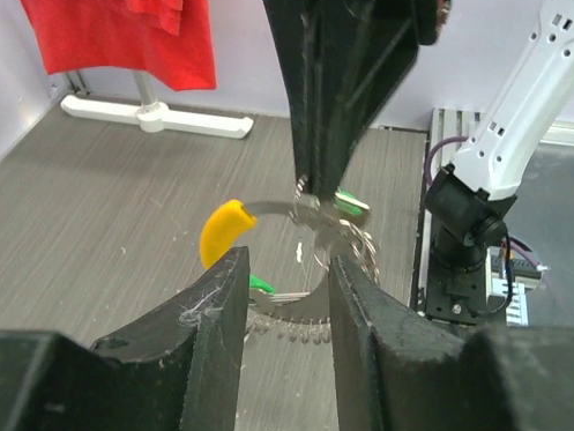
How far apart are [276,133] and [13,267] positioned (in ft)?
1.460

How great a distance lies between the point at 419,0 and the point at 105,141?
729mm

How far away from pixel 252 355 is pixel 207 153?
0.362m

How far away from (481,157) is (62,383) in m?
0.475

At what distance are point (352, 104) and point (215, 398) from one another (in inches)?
4.55

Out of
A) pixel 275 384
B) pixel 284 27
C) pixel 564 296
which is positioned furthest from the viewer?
pixel 564 296

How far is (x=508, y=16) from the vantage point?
0.638m

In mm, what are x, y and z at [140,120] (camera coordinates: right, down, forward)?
(-255, -165, 786)

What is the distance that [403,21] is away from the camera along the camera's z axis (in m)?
0.164

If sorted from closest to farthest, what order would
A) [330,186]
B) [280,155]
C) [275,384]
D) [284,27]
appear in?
[284,27] < [330,186] < [275,384] < [280,155]

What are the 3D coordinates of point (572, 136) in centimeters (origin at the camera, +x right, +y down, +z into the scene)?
(45.7, -12.6, 70.9)

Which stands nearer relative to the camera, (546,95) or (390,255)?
(546,95)

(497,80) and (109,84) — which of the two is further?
(109,84)

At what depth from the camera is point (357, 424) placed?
77mm

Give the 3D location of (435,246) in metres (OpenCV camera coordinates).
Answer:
(0.188, 0.039, 0.569)

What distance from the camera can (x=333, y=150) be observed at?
17.2 cm

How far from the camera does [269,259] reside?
0.609 metres

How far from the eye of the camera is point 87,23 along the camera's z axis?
2.113 feet

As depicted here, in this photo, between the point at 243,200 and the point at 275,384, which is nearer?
the point at 275,384

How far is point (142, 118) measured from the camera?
2.568 ft

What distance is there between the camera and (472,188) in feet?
1.542

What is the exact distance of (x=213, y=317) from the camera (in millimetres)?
90

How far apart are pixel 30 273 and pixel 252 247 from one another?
0.305 m
